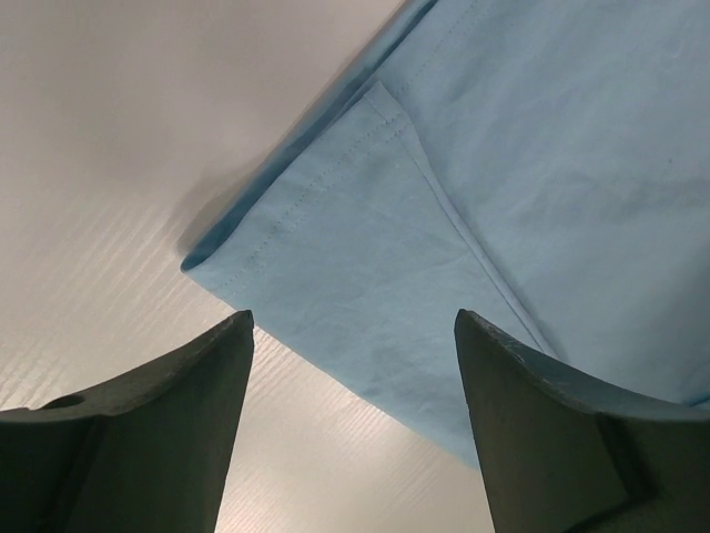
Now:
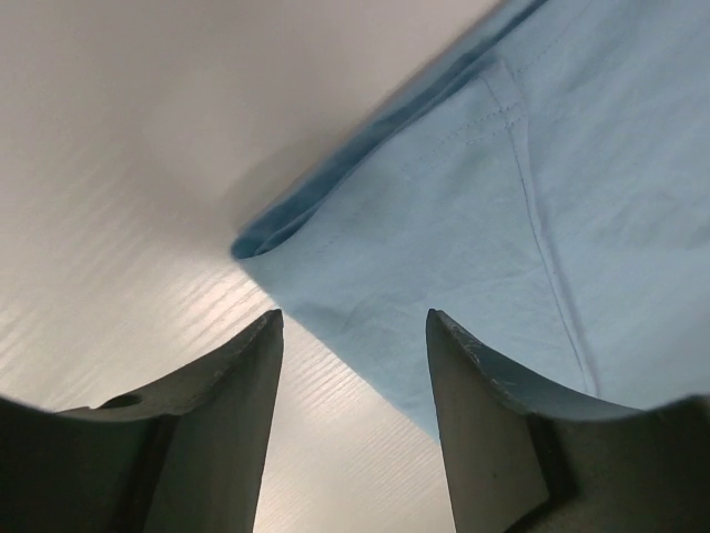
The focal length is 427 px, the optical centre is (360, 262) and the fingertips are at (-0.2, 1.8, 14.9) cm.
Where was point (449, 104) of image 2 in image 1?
[341, 124]
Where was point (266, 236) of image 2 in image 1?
[211, 252]
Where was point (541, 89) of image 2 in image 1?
[428, 100]
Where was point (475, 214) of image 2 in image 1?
[392, 213]
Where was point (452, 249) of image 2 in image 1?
[379, 246]
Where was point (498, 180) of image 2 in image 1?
[404, 180]
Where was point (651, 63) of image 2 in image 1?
[528, 66]
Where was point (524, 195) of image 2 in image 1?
[431, 191]
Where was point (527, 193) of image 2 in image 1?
[433, 188]
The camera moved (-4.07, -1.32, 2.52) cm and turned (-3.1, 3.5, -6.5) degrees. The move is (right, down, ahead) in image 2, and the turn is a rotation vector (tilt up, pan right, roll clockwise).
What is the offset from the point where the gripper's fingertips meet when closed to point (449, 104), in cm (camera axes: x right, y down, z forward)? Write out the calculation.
In image 1: (341, 124)
Lens distortion: small
Without the rotation = (341, 124) rotated by (3.1, -3.5, 6.5) degrees = (332, 95)
Disparity in x = 332 - 449 = -117 px
Pixels from centre = 332 - 360 = -28 px
Depth = (focal length · move right - pixels from centre · move ahead) / disparity = (427 · (-4.07) - (-28) · 2.52) / (-117) = (-1737.89 - (-70.56)) / (-117) = -1667.33 / (-117) = 14.3 cm
Right of the camera = (x - centre x) · depth / focal length = (449 - 360) · 14.3 / 427 = 3.0 cm
Down from the camera = (y - centre y) · depth / focal length = (104 - 262) · 14.3 / 427 = -5.3 cm
From the fingertips = (right, down, depth) - fingertips = (3.0, -5.3, 14.3) - (-0.2, 1.8, 14.9) = (3.2, -7.1, -0.6) cm
Between the fingers? no
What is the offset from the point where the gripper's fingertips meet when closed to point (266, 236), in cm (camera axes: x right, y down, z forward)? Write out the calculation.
In image 1: (211, 252)
Lens distortion: small
Without the rotation = (211, 252) rotated by (3.1, -3.5, 6.5) degrees = (184, 210)
Disparity in x = 184 - 266 = -82 px
Pixels from centre = 184 - 360 = -176 px
Depth = (focal length · move right - pixels from centre · move ahead) / disparity = (427 · (-4.07) - (-176) · 2.52) / (-82) = (-1737.89 - (-443.52)) / (-82) = -1294.37 / (-82) = 15.8 cm
Right of the camera = (x - centre x) · depth / focal length = (266 - 360) · 15.8 / 427 = -3.5 cm
Down from the camera = (y - centre y) · depth / focal length = (236 - 262) · 15.8 / 427 = -1.0 cm
From the fingertips = (right, down, depth) - fingertips = (-3.5, -1.0, 15.8) - (-0.2, 1.8, 14.9) = (-3.3, -2.8, 0.9) cm
Between the fingers? no
